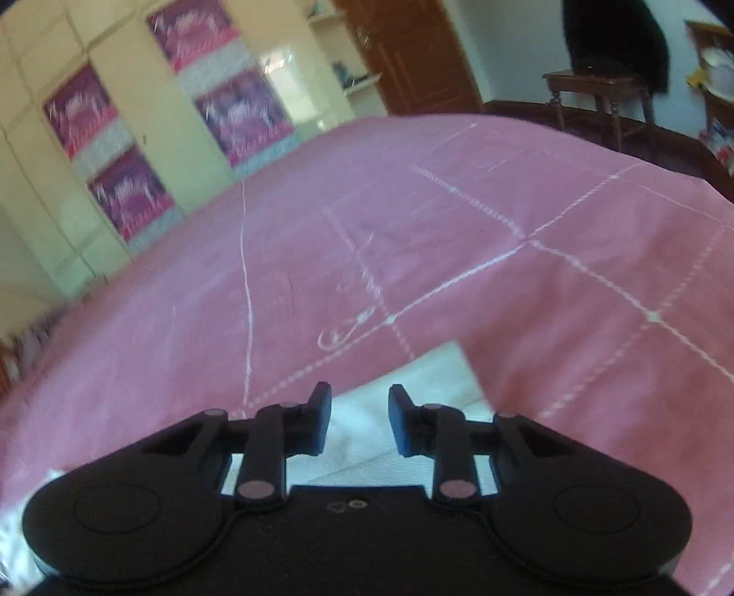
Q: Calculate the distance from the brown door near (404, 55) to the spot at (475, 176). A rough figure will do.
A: 2.38 meters
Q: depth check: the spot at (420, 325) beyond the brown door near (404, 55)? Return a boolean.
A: false
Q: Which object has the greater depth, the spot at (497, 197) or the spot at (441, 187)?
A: the spot at (441, 187)
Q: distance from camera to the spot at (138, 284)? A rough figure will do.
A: 0.77 meters
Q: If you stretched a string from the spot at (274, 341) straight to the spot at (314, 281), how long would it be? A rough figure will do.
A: 0.08 meters
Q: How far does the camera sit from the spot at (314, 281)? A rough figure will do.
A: 0.37 meters
